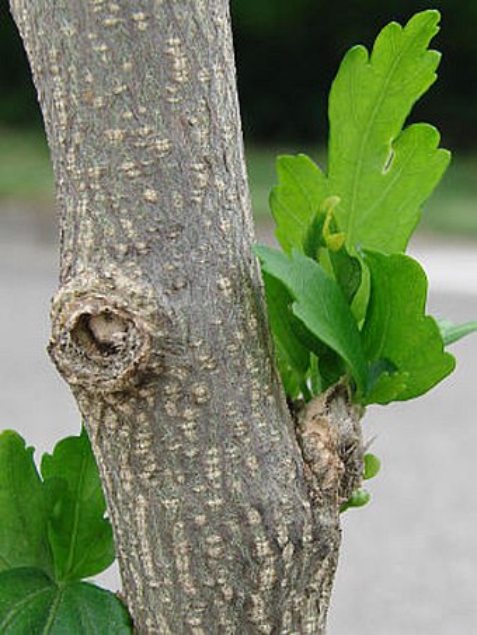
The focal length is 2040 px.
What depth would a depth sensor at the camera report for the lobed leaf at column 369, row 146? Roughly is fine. 374 mm
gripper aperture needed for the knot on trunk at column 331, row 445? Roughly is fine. 11 mm
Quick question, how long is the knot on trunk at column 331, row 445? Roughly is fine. 21 mm
